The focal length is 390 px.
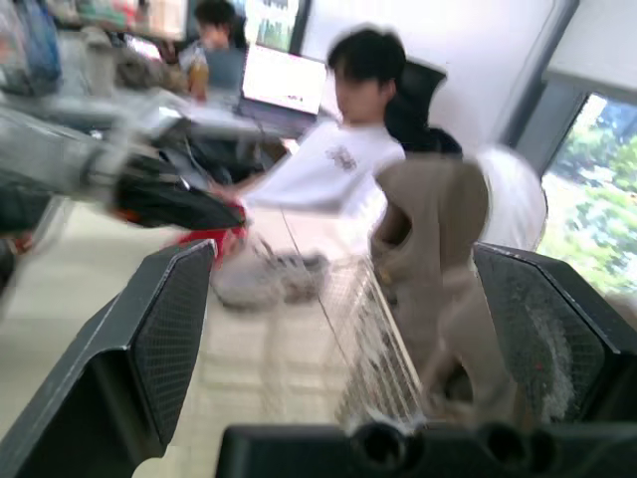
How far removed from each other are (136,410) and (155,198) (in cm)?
31.1

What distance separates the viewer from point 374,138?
958 millimetres

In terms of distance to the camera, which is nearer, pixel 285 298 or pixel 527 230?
pixel 527 230

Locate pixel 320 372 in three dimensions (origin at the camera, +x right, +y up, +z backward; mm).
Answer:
(1, -150, -438)

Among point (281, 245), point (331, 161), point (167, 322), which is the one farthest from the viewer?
point (331, 161)

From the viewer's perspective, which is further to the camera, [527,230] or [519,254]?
[527,230]

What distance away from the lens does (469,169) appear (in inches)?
10.78

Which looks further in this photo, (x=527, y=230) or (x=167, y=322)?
(x=527, y=230)

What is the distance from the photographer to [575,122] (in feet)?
3.263

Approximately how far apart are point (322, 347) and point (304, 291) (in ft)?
0.265

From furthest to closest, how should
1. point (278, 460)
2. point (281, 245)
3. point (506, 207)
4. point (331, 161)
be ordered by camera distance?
point (331, 161) > point (281, 245) > point (506, 207) > point (278, 460)

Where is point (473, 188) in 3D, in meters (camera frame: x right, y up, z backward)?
(0.106, 0.036, -0.269)

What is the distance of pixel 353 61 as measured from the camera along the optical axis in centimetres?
87.7

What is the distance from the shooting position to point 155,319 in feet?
0.222

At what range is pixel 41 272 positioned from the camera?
477 millimetres

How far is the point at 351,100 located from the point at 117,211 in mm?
695

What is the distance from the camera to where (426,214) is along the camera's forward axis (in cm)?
27.3

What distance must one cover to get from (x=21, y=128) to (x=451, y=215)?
36.7 centimetres

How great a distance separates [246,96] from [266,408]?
1.041 metres

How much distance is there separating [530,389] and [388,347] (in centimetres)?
23.0

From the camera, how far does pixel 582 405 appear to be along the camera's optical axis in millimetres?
64

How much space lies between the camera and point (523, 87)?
992 millimetres

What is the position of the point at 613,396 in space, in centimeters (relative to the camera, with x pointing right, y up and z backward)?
(4.7, -2.5, -6.2)
